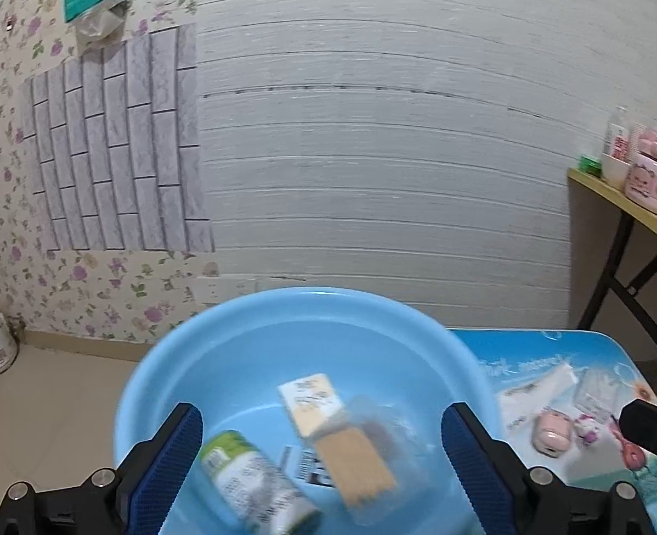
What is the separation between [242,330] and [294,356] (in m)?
0.06

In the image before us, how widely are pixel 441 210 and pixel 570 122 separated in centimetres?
42.9

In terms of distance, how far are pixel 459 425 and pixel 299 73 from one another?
0.73 metres

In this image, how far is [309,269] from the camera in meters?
0.87

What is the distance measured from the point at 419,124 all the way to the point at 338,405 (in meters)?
0.62

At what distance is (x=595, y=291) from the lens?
28.30 inches

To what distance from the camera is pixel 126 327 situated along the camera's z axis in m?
1.02

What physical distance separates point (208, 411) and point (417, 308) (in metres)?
0.74

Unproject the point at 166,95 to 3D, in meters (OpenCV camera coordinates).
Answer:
(-0.372, -0.421, 0.658)

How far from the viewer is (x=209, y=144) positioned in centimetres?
72.2

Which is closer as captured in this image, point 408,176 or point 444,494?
point 444,494

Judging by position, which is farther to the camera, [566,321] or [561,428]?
[566,321]

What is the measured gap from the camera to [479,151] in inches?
27.24

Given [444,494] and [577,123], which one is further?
[577,123]

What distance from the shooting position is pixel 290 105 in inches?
26.55

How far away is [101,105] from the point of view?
657mm

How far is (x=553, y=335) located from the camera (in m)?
0.41

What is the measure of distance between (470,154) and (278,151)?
43.6 cm

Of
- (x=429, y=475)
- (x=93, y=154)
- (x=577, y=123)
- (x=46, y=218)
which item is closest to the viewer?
(x=429, y=475)

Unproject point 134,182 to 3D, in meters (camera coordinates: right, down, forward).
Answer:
(-0.505, -0.241, 0.766)

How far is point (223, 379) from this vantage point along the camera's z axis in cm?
27.7

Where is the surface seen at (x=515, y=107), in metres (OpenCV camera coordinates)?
(0.425, -0.382, 0.628)

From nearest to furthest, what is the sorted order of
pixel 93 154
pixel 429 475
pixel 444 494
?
1. pixel 444 494
2. pixel 429 475
3. pixel 93 154
